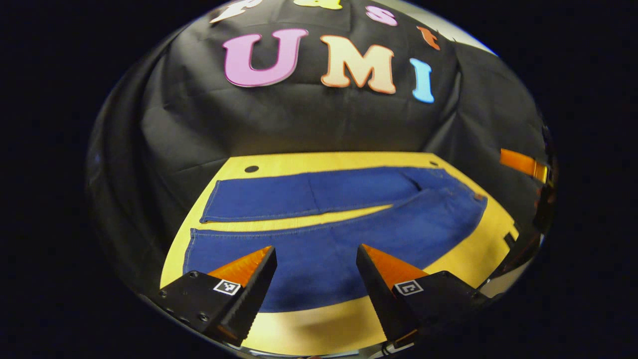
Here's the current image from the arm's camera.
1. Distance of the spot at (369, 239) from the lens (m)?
0.266 m
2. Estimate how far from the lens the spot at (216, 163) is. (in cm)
54.7 cm
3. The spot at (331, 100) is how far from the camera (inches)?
19.0 in
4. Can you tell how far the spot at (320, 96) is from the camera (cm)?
46.8 cm
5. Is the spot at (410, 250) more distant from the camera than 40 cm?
no
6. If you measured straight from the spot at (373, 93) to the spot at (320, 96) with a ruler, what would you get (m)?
0.198 m
